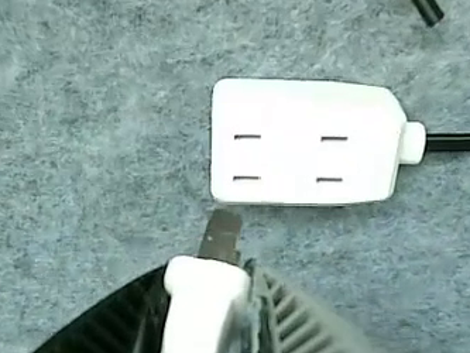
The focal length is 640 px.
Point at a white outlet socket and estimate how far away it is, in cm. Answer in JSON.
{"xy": [308, 141], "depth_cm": 16.4}
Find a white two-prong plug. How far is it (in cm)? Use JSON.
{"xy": [196, 332], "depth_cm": 11.7}
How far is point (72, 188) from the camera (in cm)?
19.7
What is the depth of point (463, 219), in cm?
19.7
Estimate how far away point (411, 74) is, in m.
0.174
